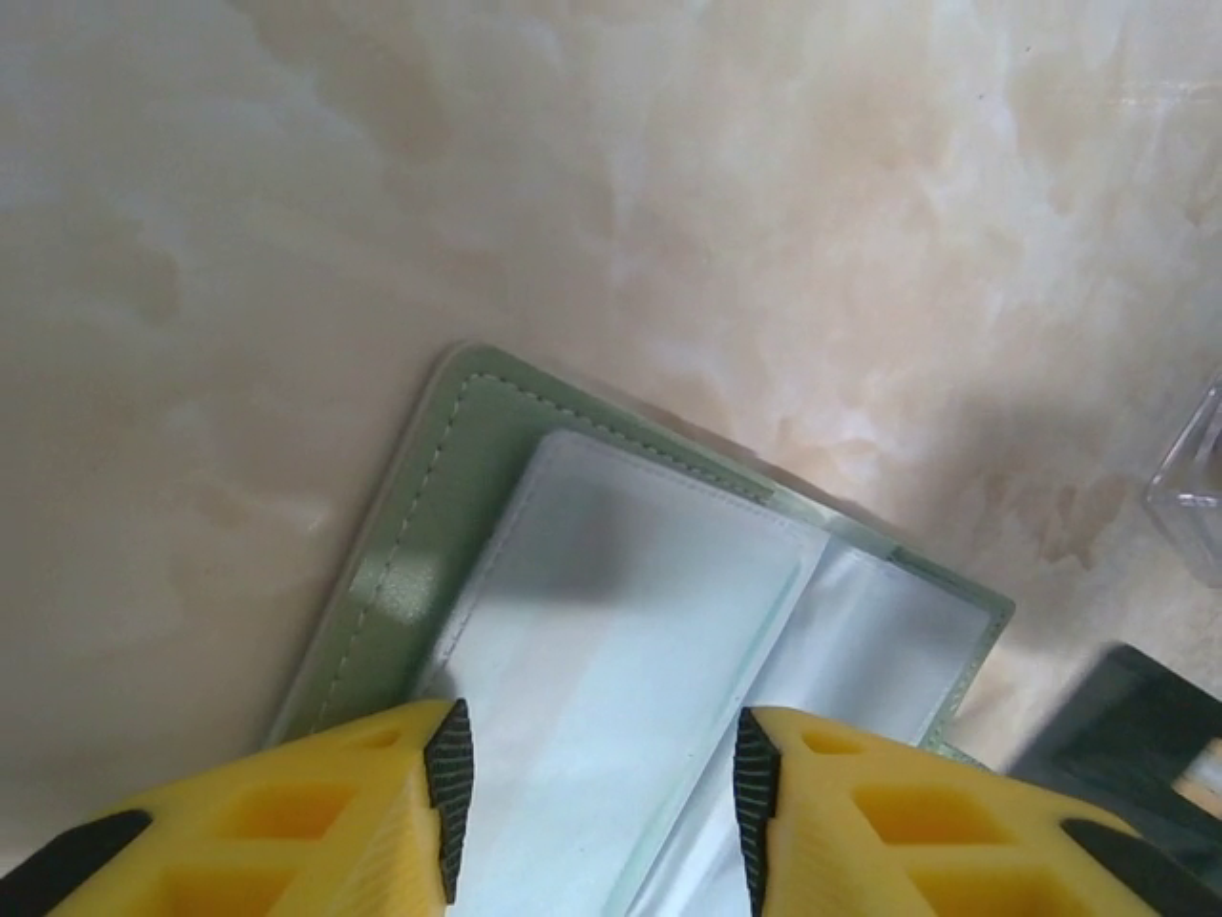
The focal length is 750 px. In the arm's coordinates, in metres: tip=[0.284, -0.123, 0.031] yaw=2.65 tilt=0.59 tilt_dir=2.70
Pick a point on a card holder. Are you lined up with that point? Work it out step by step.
Card holder: pixel (631, 633)
Going straight down, the gripper lands at: (540, 667)
Gap right in the picture ≈ 0.015 m
Gap up in the picture ≈ 0.000 m
Picture right, in the arm's axes = (cos(yaw), sin(yaw)) = (cos(2.65), sin(2.65)) = (-0.882, 0.472)
Picture up, in the arm's axes = (-sin(yaw), cos(yaw)) = (-0.472, -0.882)
Move = gap right × picture right + gap up × picture up = 0.015 × (-0.882, 0.472) + 0.000 × (-0.472, -0.882) = (-0.013, 0.007) m
New position = tip + move = (0.284, -0.123) + (-0.013, 0.007) = (0.271, -0.116) m
Length of the move = √((-0.013)² + 0.007²) = 0.015 m
Lined up (within 0.02 m)? 0.015 < 0.02, so yes
